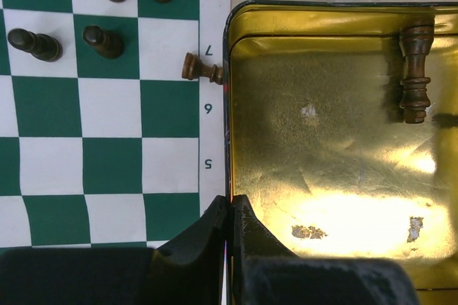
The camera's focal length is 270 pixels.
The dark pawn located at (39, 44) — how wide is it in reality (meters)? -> Roughly 0.011 meters
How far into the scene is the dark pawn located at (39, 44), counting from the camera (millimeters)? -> Roughly 147 millimeters
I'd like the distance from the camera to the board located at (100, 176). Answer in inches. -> Roughly 7.0 inches
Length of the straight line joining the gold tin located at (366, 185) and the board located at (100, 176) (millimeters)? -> Roughly 180 millimeters
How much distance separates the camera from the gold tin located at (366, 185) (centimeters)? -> Roughly 19.0 centimeters
